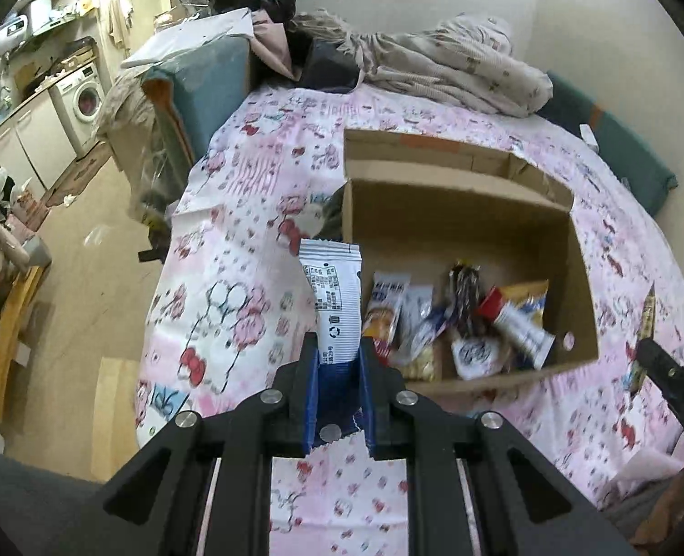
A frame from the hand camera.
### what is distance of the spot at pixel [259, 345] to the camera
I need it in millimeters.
Approx. 291 mm.

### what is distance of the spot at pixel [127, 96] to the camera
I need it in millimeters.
Approx. 447 mm.

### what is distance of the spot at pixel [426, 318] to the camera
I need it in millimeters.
Approx. 285 mm.

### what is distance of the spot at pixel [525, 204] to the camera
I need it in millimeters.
Approx. 257 mm.

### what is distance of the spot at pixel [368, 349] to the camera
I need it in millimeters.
Approx. 111 mm.

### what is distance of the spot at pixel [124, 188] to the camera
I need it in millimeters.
Approx. 1177 mm.

